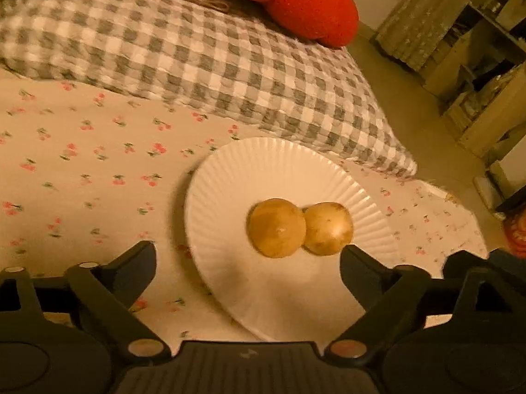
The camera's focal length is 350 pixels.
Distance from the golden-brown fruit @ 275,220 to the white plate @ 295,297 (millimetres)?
69 millimetres.
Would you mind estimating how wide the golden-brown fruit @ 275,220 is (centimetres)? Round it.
5 centimetres.
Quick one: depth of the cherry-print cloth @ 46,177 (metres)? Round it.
0.26 metres.
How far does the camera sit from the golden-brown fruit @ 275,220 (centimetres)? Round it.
28 centimetres.
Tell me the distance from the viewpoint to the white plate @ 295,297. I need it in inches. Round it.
11 inches.
